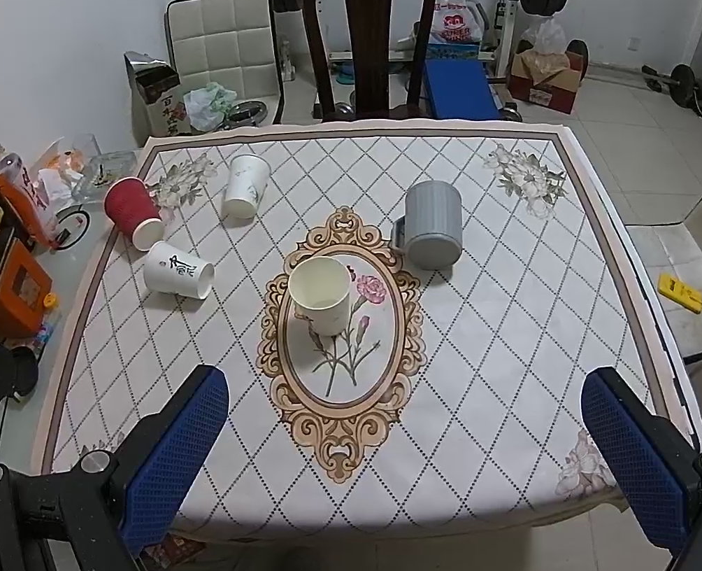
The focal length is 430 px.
<question>How far away does the surface at (570, 566) sit from the point where this was shot?
A. 3.8 inches
B. 7.9 inches
C. 16.3 inches
D. 33.8 inches</question>
<answer>D. 33.8 inches</answer>
<question>distance camera the surface at (588, 87)
A. 50.9 inches
B. 86.6 inches</question>
<answer>B. 86.6 inches</answer>
<question>The surface at (457, 385) and the surface at (250, 33): which is further from the camera?
A. the surface at (457, 385)
B. the surface at (250, 33)</question>
<answer>B. the surface at (250, 33)</answer>
<question>Camera-to-surface at (307, 481) range?
A. 9.8 inches
B. 32.1 inches
C. 17.7 inches
D. 58.3 inches</question>
<answer>C. 17.7 inches</answer>
